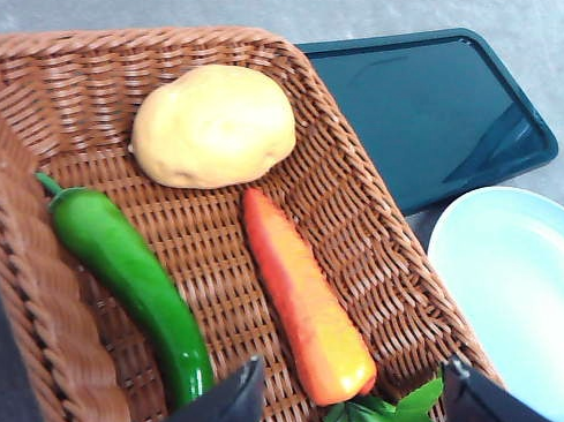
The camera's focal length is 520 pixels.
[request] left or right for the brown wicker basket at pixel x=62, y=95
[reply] Left.
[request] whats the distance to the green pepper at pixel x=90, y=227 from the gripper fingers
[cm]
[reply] 17.9cm.
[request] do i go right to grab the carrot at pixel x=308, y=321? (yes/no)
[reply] No.
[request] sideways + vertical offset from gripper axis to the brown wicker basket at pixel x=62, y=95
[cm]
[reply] 15.6cm left, 6.1cm up.
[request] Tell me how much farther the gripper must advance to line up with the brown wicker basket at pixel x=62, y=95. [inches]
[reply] 7.2in.
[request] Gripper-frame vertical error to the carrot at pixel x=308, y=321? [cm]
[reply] 4.8cm down.
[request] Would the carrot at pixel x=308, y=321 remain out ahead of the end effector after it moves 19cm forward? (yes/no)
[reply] No.
